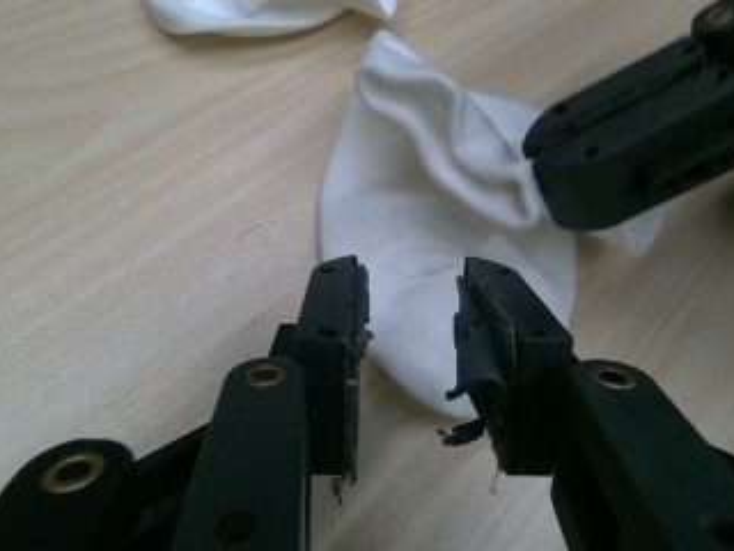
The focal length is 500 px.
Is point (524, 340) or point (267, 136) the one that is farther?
point (267, 136)

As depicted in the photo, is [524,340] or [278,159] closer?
[524,340]

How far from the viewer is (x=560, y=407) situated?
2.76 inches

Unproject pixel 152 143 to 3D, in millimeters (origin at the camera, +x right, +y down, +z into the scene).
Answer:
(-64, -39, 148)

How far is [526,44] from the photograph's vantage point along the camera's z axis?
20.9 cm

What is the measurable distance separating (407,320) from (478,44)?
5.58 inches

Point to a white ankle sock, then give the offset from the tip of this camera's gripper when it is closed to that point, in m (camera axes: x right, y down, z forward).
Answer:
(423,230), offset (0.004, -0.014, 0.017)

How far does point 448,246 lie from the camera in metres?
0.13

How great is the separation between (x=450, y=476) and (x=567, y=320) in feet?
0.18

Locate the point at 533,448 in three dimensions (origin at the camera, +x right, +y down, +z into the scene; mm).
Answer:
(24, 25, 72)

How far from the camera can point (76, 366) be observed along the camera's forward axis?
0.371 ft

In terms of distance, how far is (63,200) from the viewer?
0.13m

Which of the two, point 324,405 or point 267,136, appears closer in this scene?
point 324,405

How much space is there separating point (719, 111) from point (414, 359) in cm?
7.8

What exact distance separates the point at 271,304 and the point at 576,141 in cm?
8.1

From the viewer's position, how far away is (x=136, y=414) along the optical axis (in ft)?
0.36

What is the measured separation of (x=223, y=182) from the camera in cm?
14.5

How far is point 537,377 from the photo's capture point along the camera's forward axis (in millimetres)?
70
